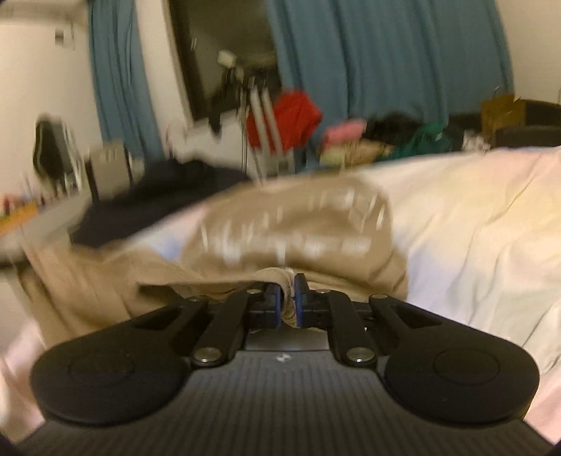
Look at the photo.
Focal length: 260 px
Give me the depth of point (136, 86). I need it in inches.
Looks like 58.6 inches.
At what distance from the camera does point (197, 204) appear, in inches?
Approximately 22.2 inches.
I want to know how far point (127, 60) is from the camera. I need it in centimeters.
That's 138.8 centimeters.
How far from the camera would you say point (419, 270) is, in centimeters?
Looks like 26.5 centimeters.
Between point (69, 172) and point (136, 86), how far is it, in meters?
Roughly 0.777 meters in a straight line.
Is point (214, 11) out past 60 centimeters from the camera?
yes
